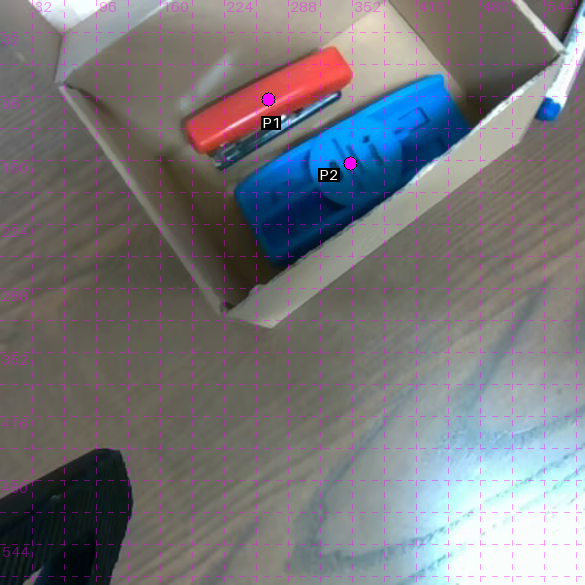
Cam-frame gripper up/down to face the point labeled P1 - up
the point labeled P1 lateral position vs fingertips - left: 56 millimeters
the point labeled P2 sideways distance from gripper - left: 9 millimeters
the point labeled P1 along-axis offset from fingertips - 250 millimeters
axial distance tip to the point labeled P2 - 233 millimeters
